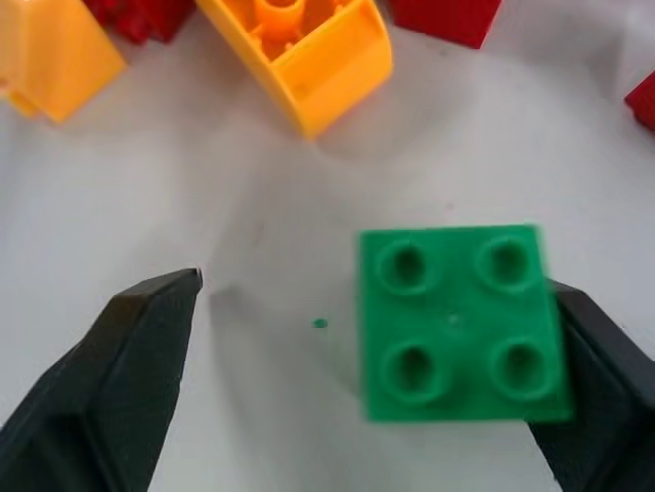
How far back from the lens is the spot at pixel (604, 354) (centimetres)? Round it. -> 6 cm
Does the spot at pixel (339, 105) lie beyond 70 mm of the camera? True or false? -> True
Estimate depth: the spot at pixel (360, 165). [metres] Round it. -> 0.12 m
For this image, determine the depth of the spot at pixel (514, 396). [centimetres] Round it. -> 7 cm
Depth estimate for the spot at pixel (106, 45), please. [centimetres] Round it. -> 12 cm
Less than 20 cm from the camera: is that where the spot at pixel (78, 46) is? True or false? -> True
